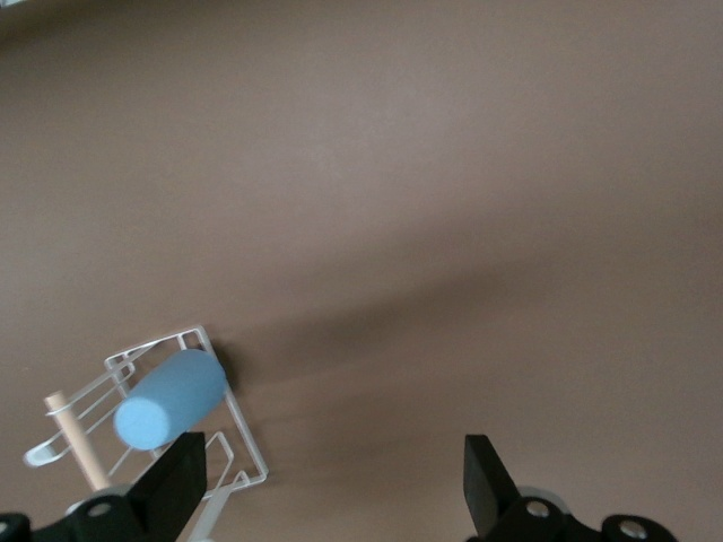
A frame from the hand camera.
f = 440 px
How far away does the rack seen at column 243, row 436 sit from the point where this was shot in millimetres? A rough figure will do. Use a full sentence.
Along the camera's viewing axis, the rack seen at column 243, row 436 is 580 mm out.
In terms of distance to the camera, which is greater: pixel column 182, row 494 or pixel column 66, row 204? Use a full sentence.
Between pixel column 182, row 494 and pixel column 66, row 204, the one lying at greater depth is pixel column 66, row 204.
Camera distance of pixel column 688, row 247 in millimetres? A rough figure will do. Use a full sentence.
Pixel column 688, row 247 appears at a camera distance of 504 mm.
How far is it from the rack seen at column 243, row 436 over to pixel column 66, row 204 in millimetres? A rough figure will do. Use a full sentence.
The rack seen at column 243, row 436 and pixel column 66, row 204 are 363 mm apart.
Can you measure pixel column 212, row 50 to pixel column 43, row 160 in millimetres? A rough figure will do. Use a full sentence.
The actual distance between pixel column 212, row 50 and pixel column 43, row 160 is close to 242 mm.
